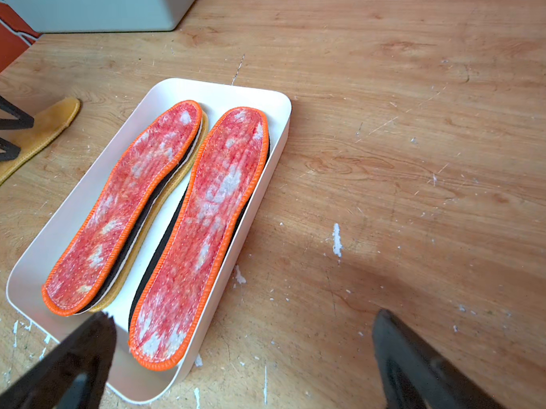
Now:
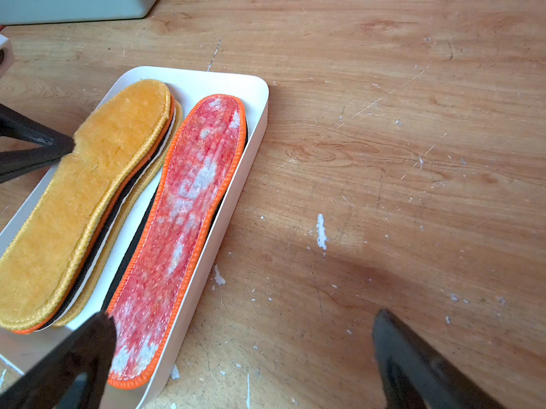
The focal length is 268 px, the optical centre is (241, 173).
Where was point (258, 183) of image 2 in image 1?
[278, 192]
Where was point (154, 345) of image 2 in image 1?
[182, 333]
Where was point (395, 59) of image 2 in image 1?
[413, 80]
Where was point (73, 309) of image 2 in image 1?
[107, 298]
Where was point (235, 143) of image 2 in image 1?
[258, 153]
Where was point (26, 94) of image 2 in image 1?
[63, 99]
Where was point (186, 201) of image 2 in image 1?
[212, 205]
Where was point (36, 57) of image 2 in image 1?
[71, 64]
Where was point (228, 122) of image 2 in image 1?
[252, 134]
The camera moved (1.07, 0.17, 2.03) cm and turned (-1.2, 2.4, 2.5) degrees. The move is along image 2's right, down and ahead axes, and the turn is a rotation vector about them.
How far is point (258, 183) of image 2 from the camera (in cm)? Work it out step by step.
Match in image 1: (278, 192)
Lens distortion: small
Without the rotation = (278, 192) rotated by (1.2, -2.4, -2.5) degrees = (267, 185)
Shift in x = 267 − 258 = 9 px, too small to triangulate
Estimated depth ≈ 25.4 cm
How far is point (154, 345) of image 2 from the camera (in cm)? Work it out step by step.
Match in image 1: (182, 333)
Lens distortion: small, but non-square pixels can throw off triangulation
Estimated depth ≈ 17.5 cm
